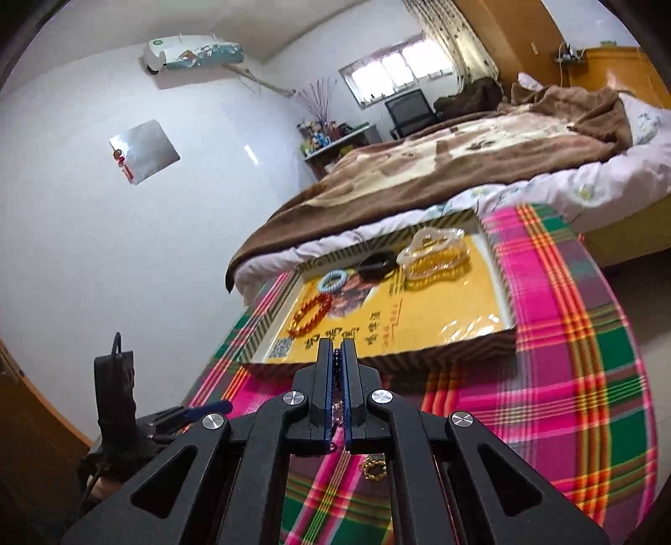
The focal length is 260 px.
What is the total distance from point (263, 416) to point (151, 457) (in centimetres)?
15.0

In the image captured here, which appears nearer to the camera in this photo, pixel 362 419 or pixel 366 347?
pixel 362 419

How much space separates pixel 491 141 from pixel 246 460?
3.763 feet

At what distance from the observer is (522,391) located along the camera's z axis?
0.468ft

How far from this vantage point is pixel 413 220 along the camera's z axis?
1.881ft

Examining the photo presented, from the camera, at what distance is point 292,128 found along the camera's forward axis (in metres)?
2.391

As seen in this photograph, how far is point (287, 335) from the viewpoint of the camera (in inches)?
14.49

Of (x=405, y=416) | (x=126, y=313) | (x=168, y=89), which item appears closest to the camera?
(x=405, y=416)

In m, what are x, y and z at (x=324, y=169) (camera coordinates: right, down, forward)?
(-0.097, -1.183, 2.537)

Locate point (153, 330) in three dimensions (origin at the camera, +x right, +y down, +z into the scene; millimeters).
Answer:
(-958, 260, 1116)

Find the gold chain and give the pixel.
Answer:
(375, 467)

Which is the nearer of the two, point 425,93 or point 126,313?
point 126,313

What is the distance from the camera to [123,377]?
150 mm

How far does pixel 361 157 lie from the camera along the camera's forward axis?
1.606 meters

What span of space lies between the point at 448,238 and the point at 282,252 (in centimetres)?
60.3

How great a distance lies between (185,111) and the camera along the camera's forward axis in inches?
53.82

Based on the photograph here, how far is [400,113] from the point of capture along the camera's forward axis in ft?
6.937

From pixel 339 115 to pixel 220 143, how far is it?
142.7 cm
